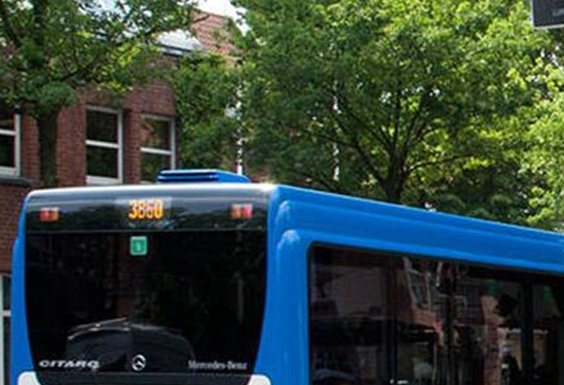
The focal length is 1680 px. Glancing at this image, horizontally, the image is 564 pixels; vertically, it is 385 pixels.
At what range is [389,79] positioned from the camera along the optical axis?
3111 cm

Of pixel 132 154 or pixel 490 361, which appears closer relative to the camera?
pixel 490 361

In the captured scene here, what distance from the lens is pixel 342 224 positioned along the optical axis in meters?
12.6

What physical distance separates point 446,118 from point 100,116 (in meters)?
7.39

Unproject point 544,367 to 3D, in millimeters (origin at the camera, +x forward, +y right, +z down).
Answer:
(15790, 2487, 1652)

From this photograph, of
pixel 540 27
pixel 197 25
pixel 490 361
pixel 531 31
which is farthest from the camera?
pixel 197 25

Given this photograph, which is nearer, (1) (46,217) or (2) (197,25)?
(1) (46,217)

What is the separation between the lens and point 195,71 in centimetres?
3134

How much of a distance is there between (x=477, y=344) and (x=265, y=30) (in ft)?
58.1

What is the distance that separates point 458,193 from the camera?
40719 mm

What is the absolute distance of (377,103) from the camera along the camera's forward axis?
3152 centimetres

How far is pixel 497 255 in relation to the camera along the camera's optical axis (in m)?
14.9

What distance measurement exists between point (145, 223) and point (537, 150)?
23474mm

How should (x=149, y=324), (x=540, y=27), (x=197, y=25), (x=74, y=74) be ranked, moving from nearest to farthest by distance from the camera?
(x=540, y=27)
(x=149, y=324)
(x=74, y=74)
(x=197, y=25)

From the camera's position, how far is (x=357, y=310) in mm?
12662

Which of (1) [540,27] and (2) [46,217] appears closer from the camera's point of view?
(1) [540,27]

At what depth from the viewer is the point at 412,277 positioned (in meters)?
13.5

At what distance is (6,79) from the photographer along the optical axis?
24946mm

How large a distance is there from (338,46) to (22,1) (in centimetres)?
731

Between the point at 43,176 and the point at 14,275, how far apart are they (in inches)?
512

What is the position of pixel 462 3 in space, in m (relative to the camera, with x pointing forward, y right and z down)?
(31.04, 3.35, -3.50)

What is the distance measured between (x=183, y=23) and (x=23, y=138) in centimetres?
750

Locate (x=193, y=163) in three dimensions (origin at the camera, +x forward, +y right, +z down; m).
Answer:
(33.87, -1.77, -0.58)
